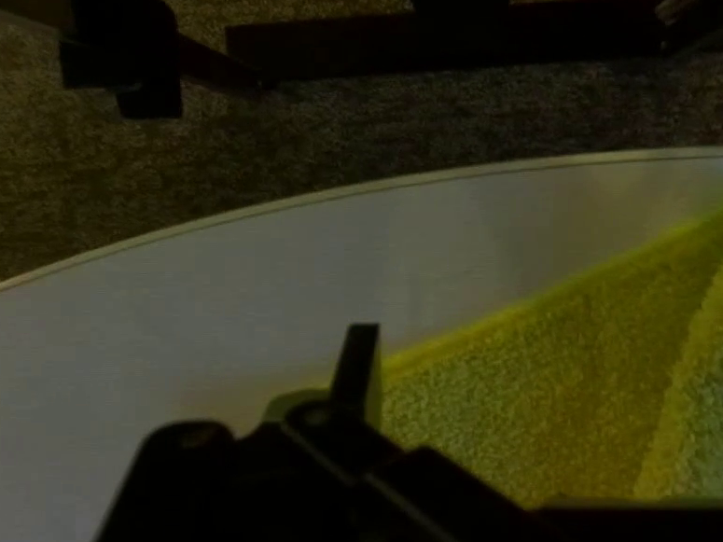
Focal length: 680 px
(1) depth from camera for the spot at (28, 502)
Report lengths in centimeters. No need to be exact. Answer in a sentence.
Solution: The spot at (28, 502) is at a depth of 23 cm.
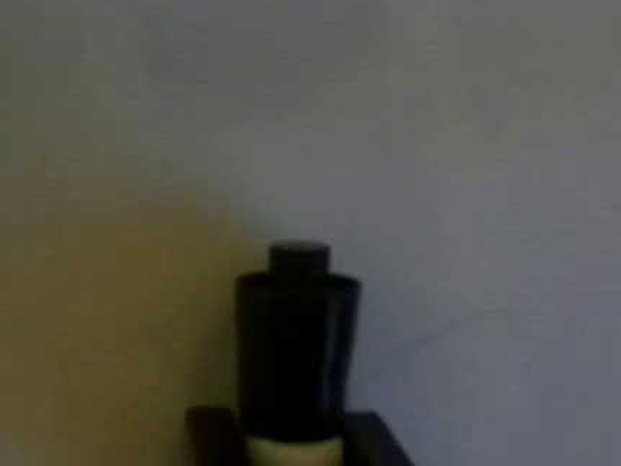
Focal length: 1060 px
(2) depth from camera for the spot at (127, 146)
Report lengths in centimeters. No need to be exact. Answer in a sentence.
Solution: The spot at (127, 146) is at a depth of 16 cm.
